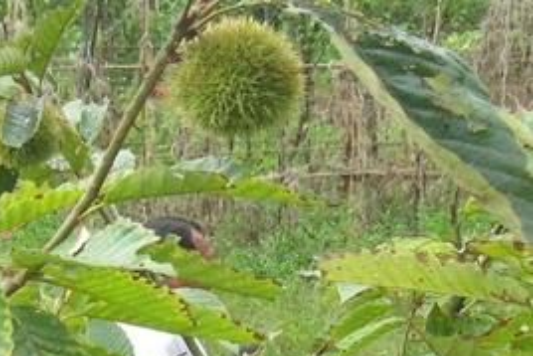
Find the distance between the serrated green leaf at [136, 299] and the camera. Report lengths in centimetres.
Maybe 103.4 cm.
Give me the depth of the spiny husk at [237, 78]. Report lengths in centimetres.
Approximately 118.8 cm.
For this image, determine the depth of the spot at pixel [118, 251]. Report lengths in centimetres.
The depth is 102.4 cm.
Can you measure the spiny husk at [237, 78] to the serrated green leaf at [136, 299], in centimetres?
I'd say 20.6 cm.
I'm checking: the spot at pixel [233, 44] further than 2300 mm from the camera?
No.
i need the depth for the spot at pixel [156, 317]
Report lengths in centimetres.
104.8 cm, roughly.
